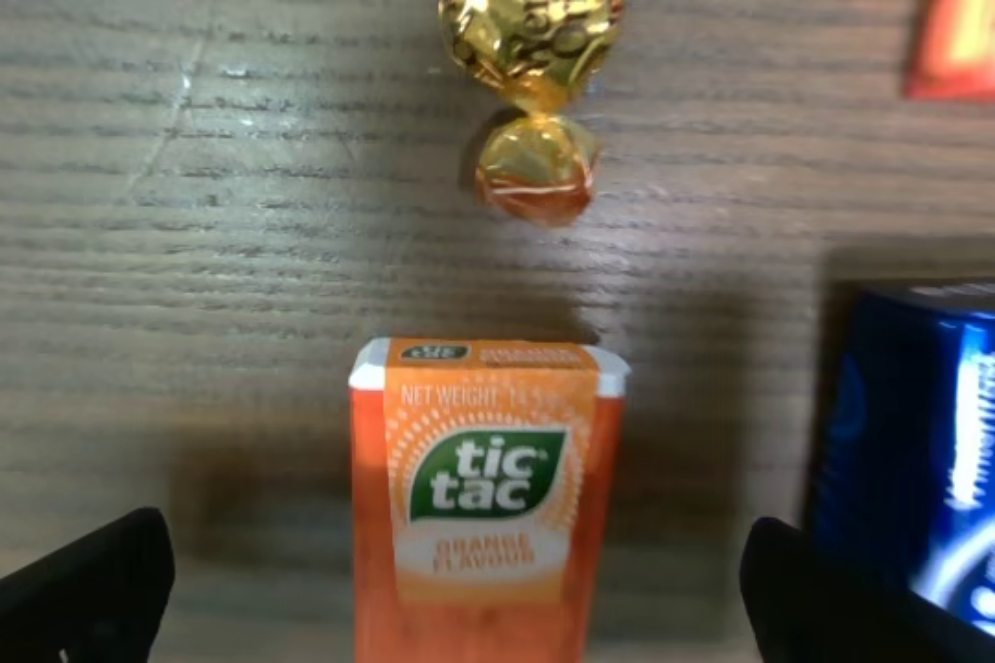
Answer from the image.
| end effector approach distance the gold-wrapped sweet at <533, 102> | 1.4 centimeters |
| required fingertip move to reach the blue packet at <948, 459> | 6.5 centimeters to the right, then 2.7 centimeters up, then 0.6 centimeters back |
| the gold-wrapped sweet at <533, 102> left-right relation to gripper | right |
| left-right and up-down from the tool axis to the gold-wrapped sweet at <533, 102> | 1.1 centimeters to the right, then 6.7 centimeters up |
